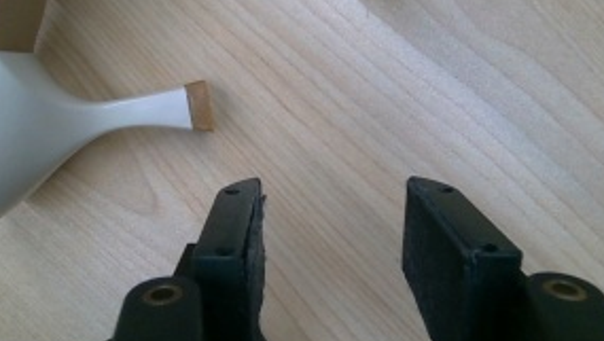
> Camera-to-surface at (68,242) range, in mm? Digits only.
153
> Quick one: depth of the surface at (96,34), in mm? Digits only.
156
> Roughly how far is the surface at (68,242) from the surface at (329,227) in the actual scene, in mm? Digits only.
88
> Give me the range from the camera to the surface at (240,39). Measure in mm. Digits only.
159
